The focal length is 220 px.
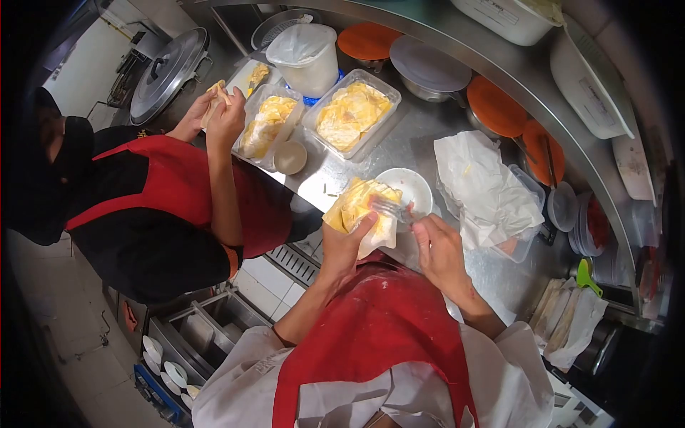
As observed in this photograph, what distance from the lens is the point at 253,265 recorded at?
1.492 m

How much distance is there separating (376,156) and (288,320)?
45.2cm

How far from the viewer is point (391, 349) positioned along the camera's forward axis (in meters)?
0.216

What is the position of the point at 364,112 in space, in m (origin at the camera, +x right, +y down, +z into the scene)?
(0.053, -0.277, 0.545)

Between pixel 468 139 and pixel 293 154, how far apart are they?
0.466 meters

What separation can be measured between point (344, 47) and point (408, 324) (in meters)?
0.702

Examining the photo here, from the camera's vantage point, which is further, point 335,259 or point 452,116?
point 452,116

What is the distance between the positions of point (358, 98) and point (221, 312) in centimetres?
157.2

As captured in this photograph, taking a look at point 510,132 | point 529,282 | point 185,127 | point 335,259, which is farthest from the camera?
point 529,282

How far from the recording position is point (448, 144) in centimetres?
46.2

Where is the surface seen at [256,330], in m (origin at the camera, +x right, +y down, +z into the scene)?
(-0.160, 0.206, 0.336)

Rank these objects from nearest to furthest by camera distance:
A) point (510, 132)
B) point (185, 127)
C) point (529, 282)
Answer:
1. point (185, 127)
2. point (510, 132)
3. point (529, 282)

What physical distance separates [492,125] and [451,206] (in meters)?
0.262

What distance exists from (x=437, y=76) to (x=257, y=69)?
0.580 meters

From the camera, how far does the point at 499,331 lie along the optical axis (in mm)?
294

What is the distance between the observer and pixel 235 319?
1313mm

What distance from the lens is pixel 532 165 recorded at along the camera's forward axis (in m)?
0.435

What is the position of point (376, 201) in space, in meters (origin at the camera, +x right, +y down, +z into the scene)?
(0.044, -0.021, 0.306)

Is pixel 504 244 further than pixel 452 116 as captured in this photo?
No

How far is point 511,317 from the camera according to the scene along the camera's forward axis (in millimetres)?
499

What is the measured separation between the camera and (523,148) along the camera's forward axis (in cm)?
42.2

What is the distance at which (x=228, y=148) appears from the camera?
35.3cm
